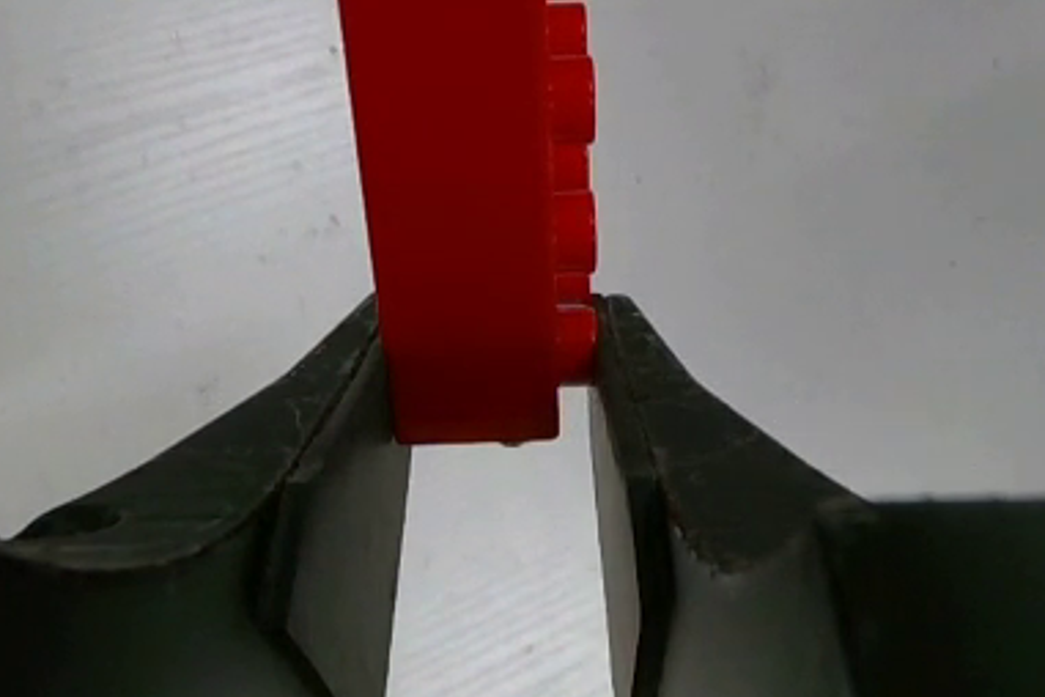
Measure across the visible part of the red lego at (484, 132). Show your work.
Physical size ≈ 2.5 cm
Edges: (355, 135), (594, 131)
Size in the image = sqrt((594 - 355)^2 + (135 - 131)^2) = 239 px
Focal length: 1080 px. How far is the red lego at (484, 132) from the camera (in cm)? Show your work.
Depth = focal length * physical size / size in the image = 1080 * 2.5 / 239 = 11.3 cm
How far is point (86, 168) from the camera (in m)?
0.290
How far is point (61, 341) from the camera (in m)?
0.281
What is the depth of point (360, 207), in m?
0.316
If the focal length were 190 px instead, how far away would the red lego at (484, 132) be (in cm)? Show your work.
Depth = focal length * physical size / size in the image = 190 * 2.5 / 239 = 2.0 cm
